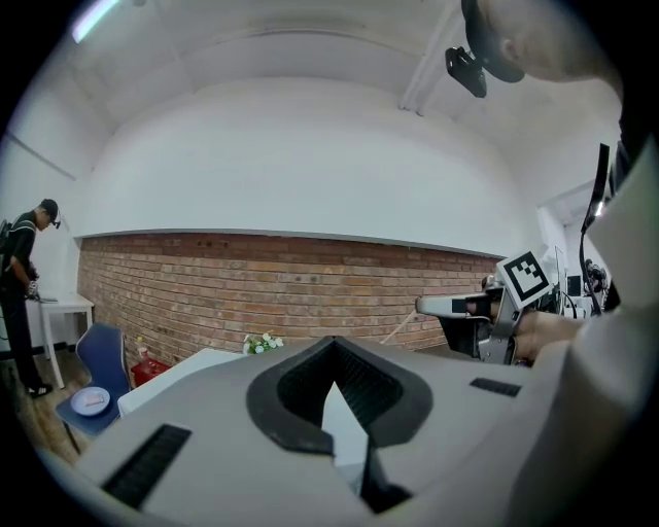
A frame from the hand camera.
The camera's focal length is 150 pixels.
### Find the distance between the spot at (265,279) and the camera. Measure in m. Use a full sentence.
The estimated depth of the spot at (265,279) from the camera is 0.809 m.

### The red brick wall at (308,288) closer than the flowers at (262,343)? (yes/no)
No.

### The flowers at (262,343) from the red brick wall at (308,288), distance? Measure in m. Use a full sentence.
The vector from the flowers at (262,343) to the red brick wall at (308,288) has a length of 0.359 m.

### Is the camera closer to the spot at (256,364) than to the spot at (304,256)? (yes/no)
Yes.

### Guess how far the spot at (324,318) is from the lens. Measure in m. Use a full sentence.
Looking through the camera, the spot at (324,318) is about 0.821 m away.

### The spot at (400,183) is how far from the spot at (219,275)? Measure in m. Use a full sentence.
Between the spot at (219,275) and the spot at (400,183), the distance is 1.193 m.

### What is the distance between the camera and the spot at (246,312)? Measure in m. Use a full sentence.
From the viewpoint of this photo, the spot at (246,312) is 0.771 m away.

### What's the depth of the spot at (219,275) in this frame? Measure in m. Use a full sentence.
By my estimate, the spot at (219,275) is 0.778 m from the camera.

